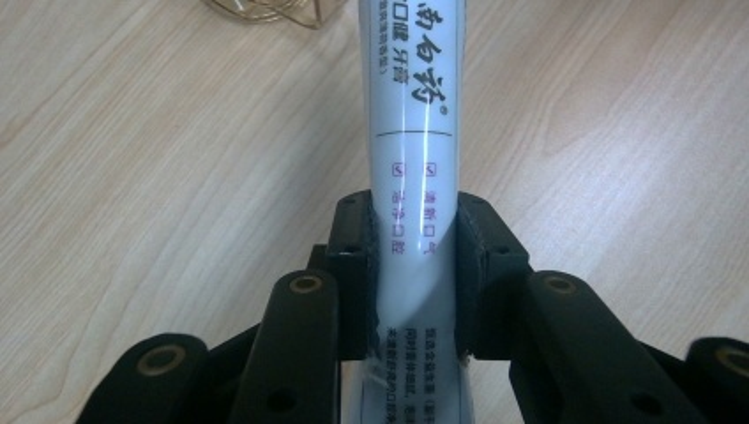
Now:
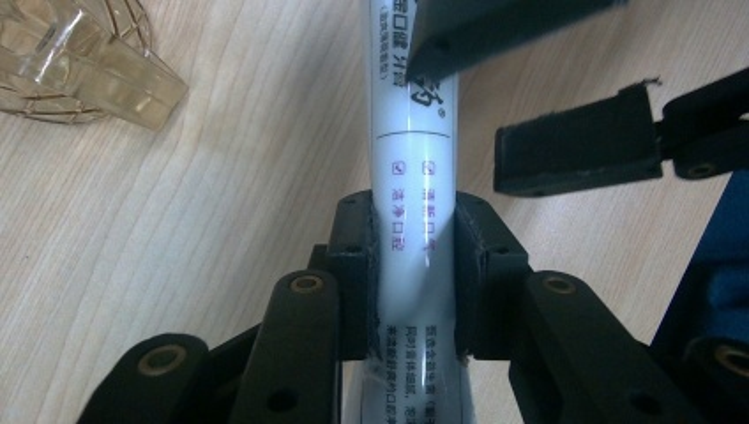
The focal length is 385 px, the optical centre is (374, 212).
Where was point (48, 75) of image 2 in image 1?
out of view
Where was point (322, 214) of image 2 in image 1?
hidden
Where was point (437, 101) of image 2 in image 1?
moved
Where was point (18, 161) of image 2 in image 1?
[191, 46]
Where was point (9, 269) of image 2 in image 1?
[161, 133]
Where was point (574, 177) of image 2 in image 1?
moved
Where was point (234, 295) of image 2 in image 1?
[345, 194]
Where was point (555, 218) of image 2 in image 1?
[678, 179]
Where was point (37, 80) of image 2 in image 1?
out of view
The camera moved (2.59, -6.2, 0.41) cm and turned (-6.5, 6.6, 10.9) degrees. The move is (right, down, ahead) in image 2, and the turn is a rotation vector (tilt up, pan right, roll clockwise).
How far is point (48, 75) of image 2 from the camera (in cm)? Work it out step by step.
Match in image 1: out of view, so can't triangulate
Depth by eye: about 8.9 cm
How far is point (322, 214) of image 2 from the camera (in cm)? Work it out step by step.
Match in image 1: hidden, so can't triangulate
Depth by eye: about 17.5 cm
